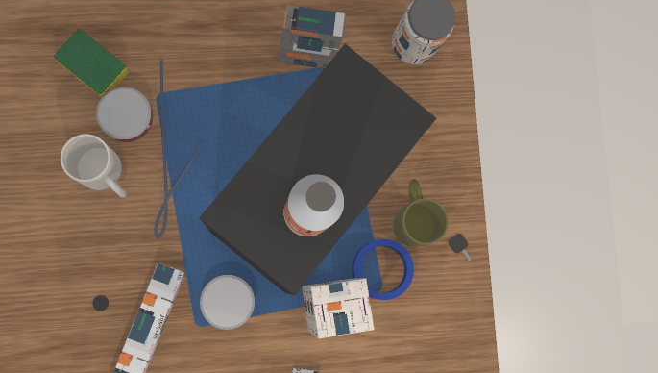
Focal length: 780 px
From where the picture was taken, the box near x=310, y=36 is about 1.15m away.
The mug near x=420, y=219 lies at roughly 1.29m from the camera.
Of the surface at x=476, y=27 and the surface at x=304, y=197, the more remote from the camera is the surface at x=476, y=27.
Looking through the camera, the surface at x=347, y=317 is about 1.07m away.
When the surface at x=502, y=281 and the surface at x=122, y=117 are compared by distance to the camera, the closer is the surface at x=122, y=117.
